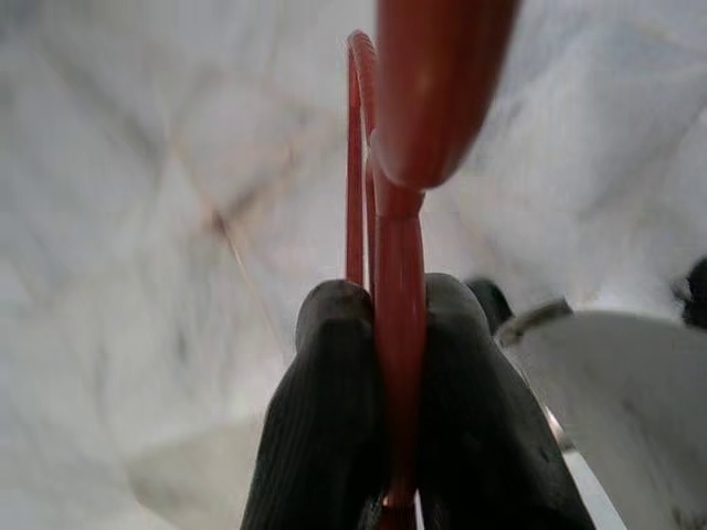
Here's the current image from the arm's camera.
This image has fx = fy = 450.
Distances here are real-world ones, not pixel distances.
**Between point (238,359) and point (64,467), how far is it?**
17.7 inches.

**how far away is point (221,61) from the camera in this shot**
27.4 inches.

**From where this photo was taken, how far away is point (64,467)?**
33.1 inches.

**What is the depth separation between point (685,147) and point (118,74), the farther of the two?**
9.1 inches.

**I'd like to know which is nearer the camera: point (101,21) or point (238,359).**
Point (238,359).

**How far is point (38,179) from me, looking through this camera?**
33.0 inches.

